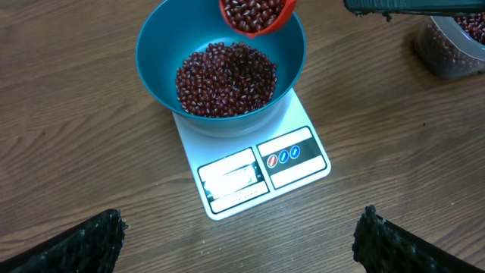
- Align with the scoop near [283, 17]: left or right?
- right
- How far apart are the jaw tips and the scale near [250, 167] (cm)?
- 18.6 centimeters
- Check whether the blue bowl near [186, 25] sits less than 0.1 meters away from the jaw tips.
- no
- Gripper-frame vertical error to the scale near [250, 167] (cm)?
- down by 8.2 centimeters
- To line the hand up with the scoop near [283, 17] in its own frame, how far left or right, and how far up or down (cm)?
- right by 3.2 centimeters, up by 7.2 centimeters
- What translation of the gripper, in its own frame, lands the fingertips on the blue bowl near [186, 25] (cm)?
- left by 6.8 centimeters, up by 6.3 centimeters, forward by 24.9 centimeters
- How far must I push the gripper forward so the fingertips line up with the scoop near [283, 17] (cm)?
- 14.2 centimeters
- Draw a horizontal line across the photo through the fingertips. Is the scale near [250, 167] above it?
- yes
